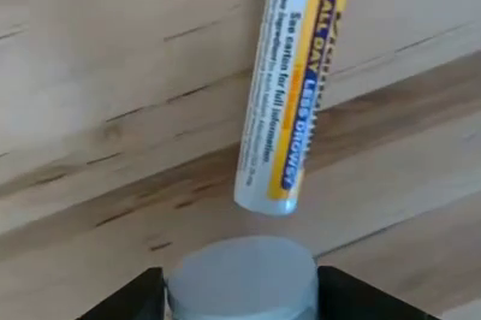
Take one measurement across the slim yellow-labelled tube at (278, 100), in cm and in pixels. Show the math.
Actual span ~ 1.7 cm
Opposite edges: (249, 95), (320, 109)
Apparent span = sqrt((320 - 249)**2 + (109 - 95)**2) = 72 px
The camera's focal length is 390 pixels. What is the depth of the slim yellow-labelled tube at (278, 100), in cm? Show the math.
Distance = focal length * actual span / apparent span = 390 * 1.7 / 72 = 9.2 cm
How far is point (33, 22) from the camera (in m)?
0.09
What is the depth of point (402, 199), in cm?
12.1
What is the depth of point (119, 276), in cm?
11.9
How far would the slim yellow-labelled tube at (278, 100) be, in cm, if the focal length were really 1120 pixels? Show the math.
Distance = focal length * actual span / apparent span = 1120 * 1.7 / 72 = 26.4 cm
